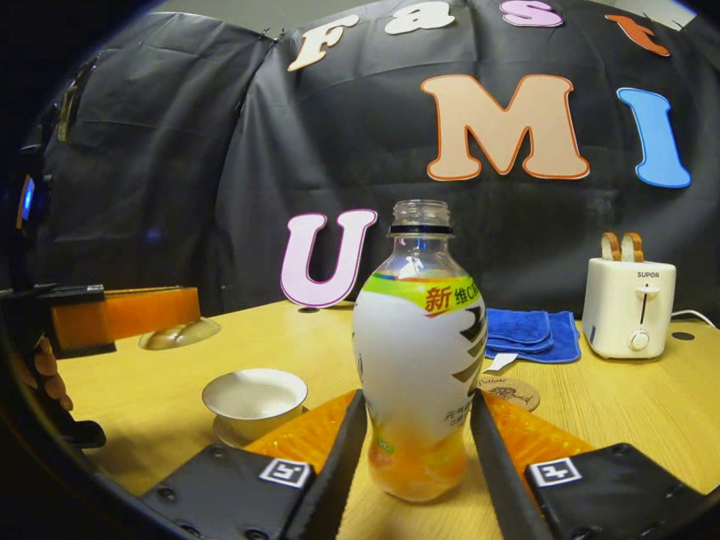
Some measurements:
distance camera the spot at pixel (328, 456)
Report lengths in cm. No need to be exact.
8
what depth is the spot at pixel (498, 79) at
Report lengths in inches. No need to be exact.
20
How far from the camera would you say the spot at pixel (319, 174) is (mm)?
862
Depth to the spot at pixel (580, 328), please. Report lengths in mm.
469
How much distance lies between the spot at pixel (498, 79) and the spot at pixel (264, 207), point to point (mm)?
849
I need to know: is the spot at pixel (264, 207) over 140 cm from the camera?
No
